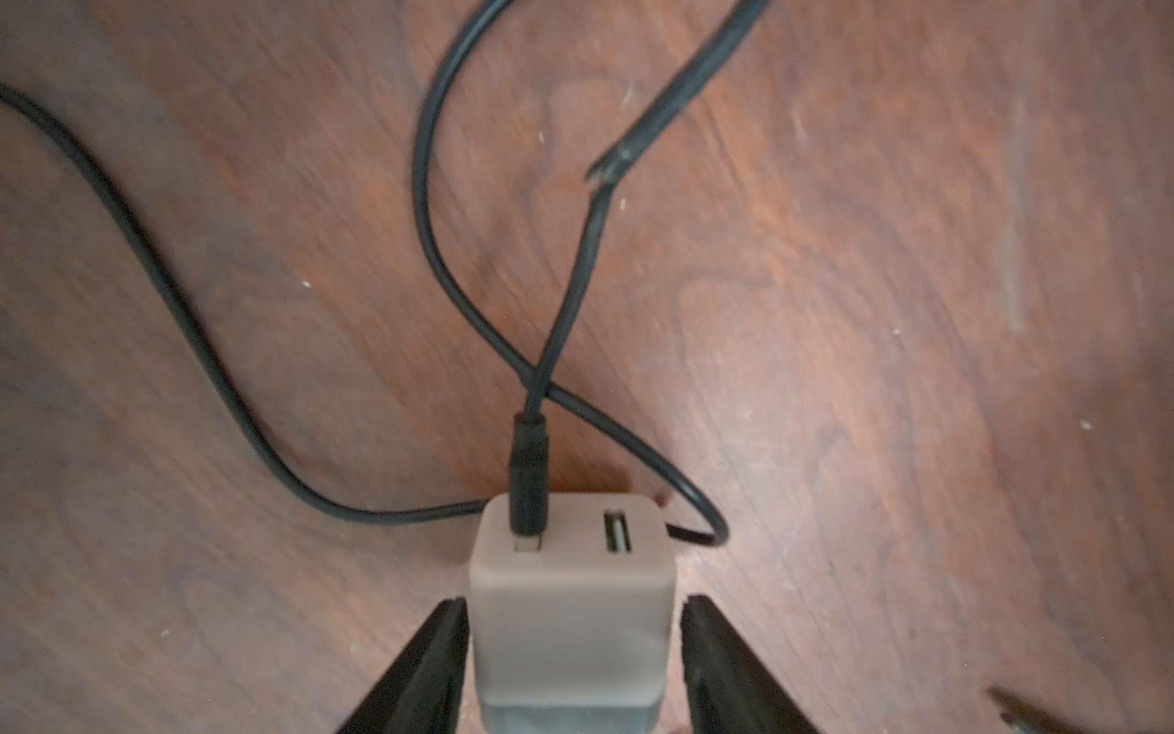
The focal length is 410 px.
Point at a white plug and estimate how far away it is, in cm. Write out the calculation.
Pixel: (568, 605)
Opposite edges: (469, 613), (672, 613)
Span in the image = 672 - 469 = 203 px
Real span ~ 4.1 cm
Distance from the camera = focal length * real span / span in the image = 410 * 4.1 / 203 = 8.3 cm
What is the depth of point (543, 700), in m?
0.086
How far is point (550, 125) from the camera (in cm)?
8.5
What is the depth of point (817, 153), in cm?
8.7
